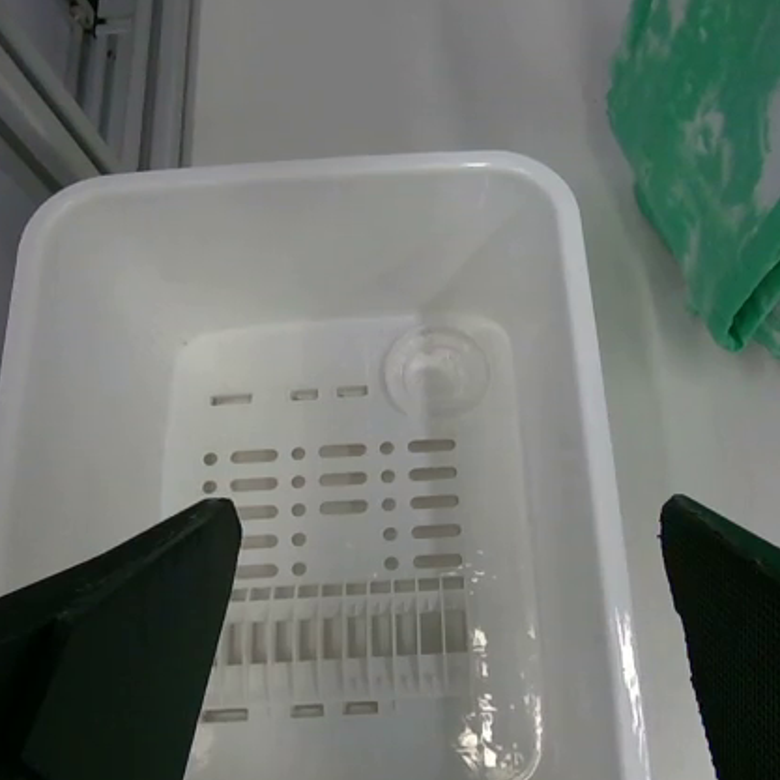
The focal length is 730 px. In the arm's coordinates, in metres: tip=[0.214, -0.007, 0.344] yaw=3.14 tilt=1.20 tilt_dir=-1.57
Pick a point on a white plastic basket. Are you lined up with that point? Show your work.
White plastic basket: pixel (298, 173)
Spot straight below the gripper: (456, 618)
Offset right in the picture ≈ -0.076 m
Offset up in the picture ≈ 0.207 m
Picture right, in the arm's axes = (cos(yaw), sin(yaw)) = (cos(3.14), sin(3.14)) = (-1.000, 0.002)
Picture up, in the arm's axes = (-sin(yaw), cos(yaw)) = (-0.002, -1.000)
Move = offset right · picture right + offset up · picture up = -0.076 · (-1.000, 0.002) + 0.207 · (-0.002, -1.000) = (0.076, -0.207) m
New position = tip + move = (0.214, -0.007) + (0.076, -0.207) = (0.290, -0.214) m
Distance to move = √(0.076² + (-0.207)²) = 0.221 m
Lined up (within 0.02 m)? 0.221 ≥ 0.02, so no
